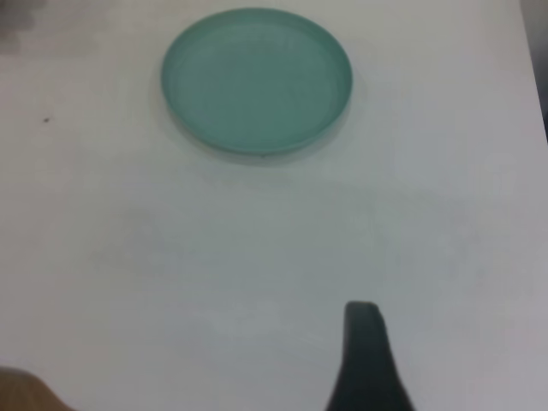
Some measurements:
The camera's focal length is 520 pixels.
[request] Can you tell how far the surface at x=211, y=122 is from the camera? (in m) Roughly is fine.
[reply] 0.53 metres
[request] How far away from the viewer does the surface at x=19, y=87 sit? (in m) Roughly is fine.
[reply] 0.55 metres
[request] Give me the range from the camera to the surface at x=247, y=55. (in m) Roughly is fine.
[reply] 0.58 metres
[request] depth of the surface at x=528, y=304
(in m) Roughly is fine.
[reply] 0.45 metres
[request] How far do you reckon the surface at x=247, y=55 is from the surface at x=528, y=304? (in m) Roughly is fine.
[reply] 0.38 metres
